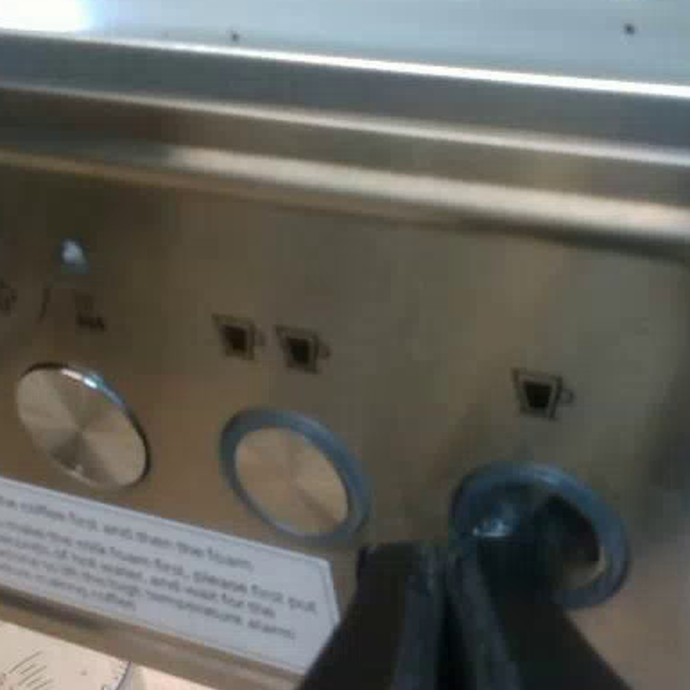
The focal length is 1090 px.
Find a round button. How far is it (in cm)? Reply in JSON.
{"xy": [74, 416], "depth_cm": 14.0}
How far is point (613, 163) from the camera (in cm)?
9.3
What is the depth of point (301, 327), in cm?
11.6
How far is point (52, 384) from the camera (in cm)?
13.7
